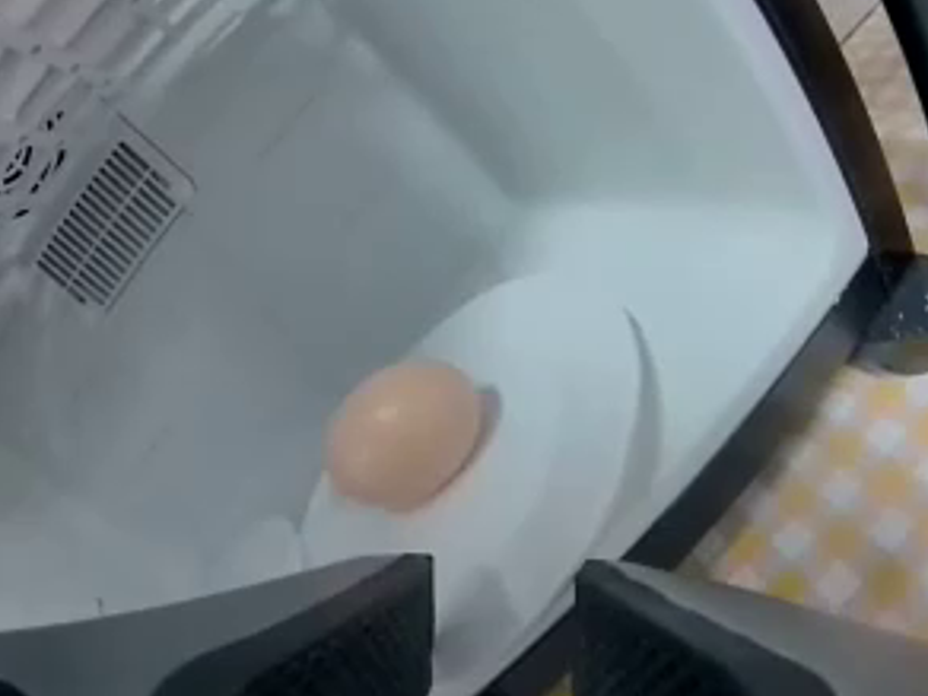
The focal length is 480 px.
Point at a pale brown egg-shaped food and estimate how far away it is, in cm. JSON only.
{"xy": [408, 433], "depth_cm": 14.0}
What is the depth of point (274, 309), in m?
0.254
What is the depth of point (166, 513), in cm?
25.9
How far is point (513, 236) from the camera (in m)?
0.274
